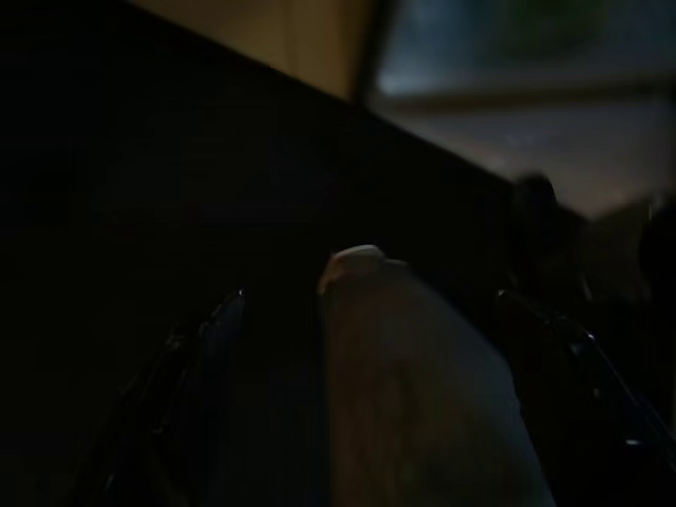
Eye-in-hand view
> Need depth of the spot at pixel column 209, row 376 from the camera. In cm, please. Just the number.
8.3
> Give me the depth of the spot at pixel column 149, row 383. In cm, please. Just the number.
7.3
> How far does the spot at pixel column 164, row 488 lie from the point of view of this shot (cm)? Just the number.
7.1
> What depth would a depth sensor at the camera report for the spot at pixel column 548, row 185 (cm)? Just the number.
60.3
> I want to know how far the spot at pixel column 577, row 336 is from the camera. In cm, please. Just the number.
8.1
> What's the spatial distance between the spot at pixel column 209, row 376 and the spot at pixel column 177, row 434 (cm)? Just the number.
1.3
> What's the camera depth reading for the spot at pixel column 177, row 434 (cm)? Just the number.
7.2
> What distance separates the spot at pixel column 149, row 383 from the spot at pixel column 548, row 185 (cm)? Just the number.
63.2
